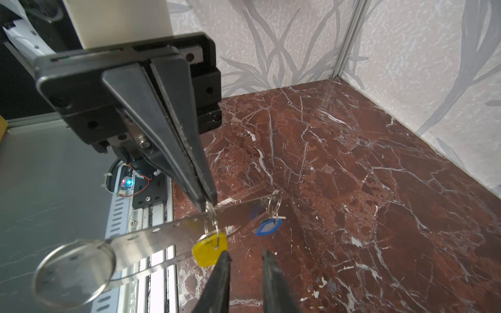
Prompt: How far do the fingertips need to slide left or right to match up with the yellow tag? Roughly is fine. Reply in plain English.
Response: About 2cm to the left, I think.

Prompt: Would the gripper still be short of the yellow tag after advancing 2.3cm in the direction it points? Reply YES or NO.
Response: NO

